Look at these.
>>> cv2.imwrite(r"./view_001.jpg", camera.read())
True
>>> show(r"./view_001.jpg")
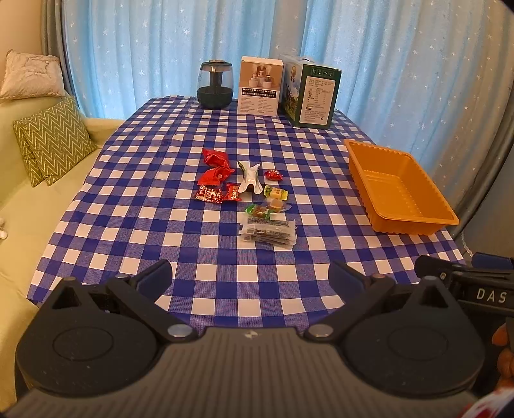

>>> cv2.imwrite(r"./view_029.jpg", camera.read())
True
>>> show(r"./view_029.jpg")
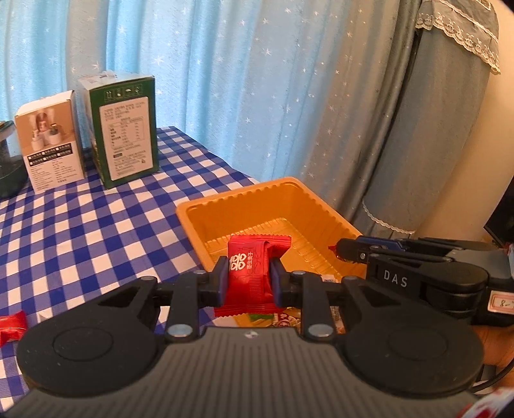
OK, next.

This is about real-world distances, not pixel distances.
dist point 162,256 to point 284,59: 0.758 m.
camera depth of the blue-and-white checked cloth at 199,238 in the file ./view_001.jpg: 0.366 m.
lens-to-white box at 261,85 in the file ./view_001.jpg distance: 0.711 m.
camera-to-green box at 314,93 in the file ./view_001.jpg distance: 0.653 m.
